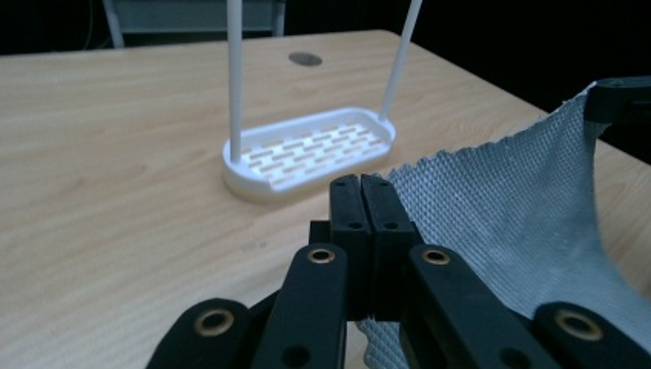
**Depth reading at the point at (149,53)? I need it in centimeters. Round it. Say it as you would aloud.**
Forty-two centimetres.

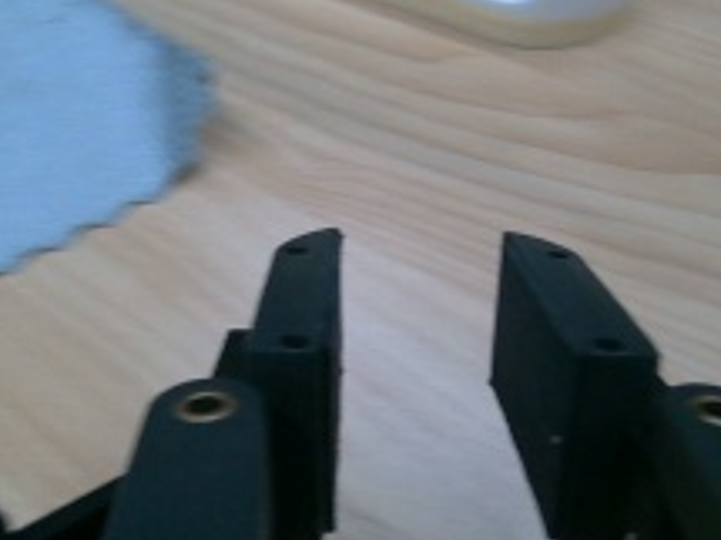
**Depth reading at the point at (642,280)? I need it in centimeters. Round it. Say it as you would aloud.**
Seventeen centimetres.

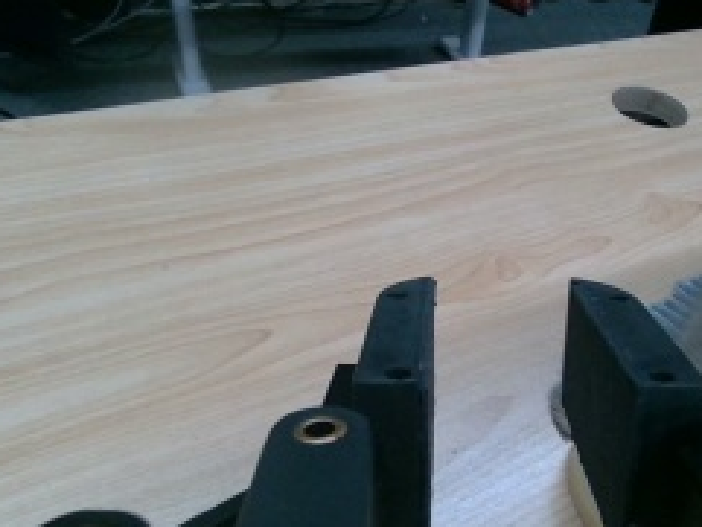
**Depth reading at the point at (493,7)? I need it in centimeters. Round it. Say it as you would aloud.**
Two hundred twelve centimetres.

